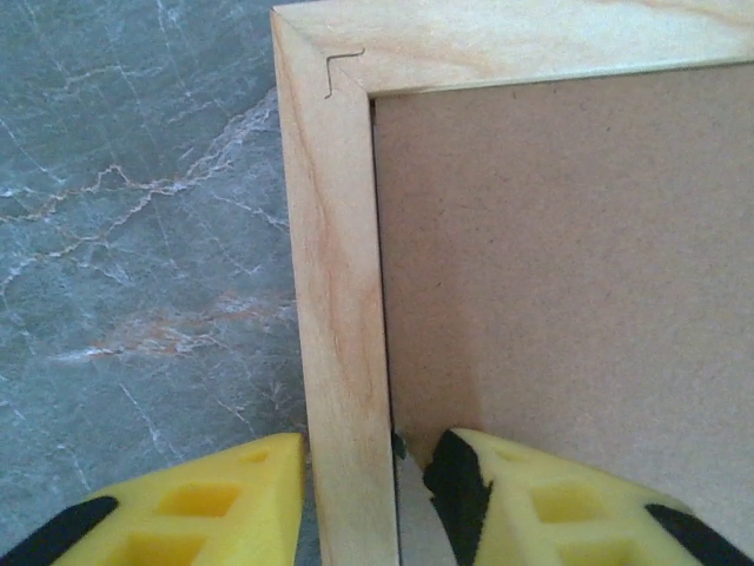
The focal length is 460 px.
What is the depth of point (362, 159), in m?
0.08
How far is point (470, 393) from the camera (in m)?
0.09
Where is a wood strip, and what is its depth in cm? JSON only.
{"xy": [325, 130], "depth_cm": 7.7}
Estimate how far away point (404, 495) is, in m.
0.10
